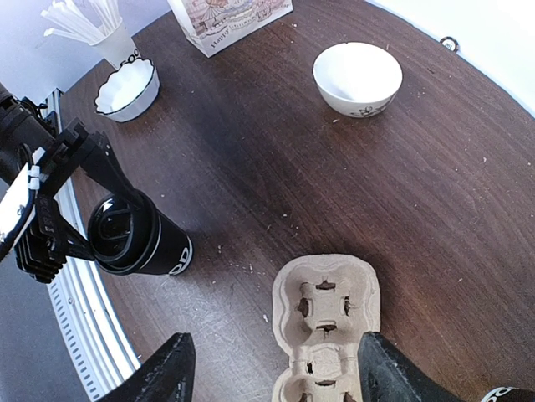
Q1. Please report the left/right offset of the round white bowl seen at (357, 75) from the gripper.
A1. Right 12.2cm.

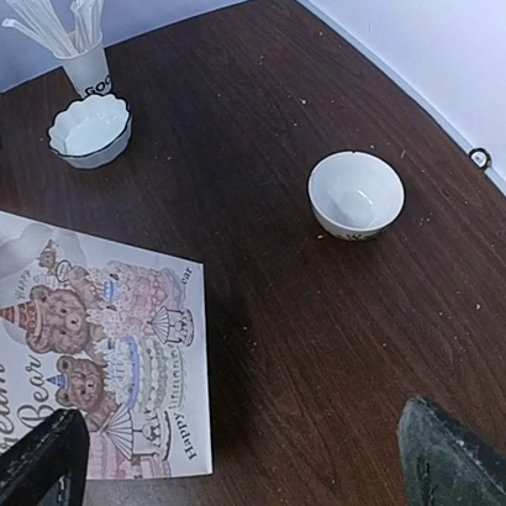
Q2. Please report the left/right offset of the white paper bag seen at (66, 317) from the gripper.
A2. Left 13.6cm.

